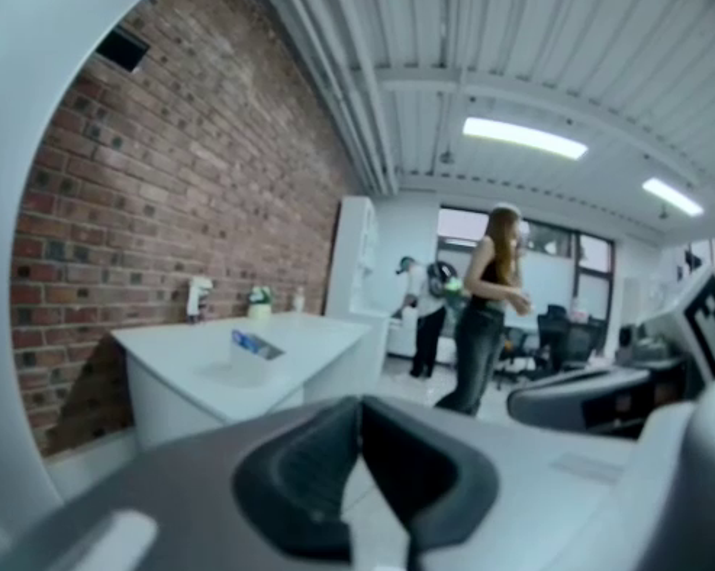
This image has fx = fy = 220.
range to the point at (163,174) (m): 0.6
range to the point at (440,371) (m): 2.7
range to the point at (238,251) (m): 1.0
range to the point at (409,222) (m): 3.2
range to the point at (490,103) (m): 1.5
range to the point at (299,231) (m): 1.5
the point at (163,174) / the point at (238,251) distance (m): 0.5
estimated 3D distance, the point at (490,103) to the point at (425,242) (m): 1.9
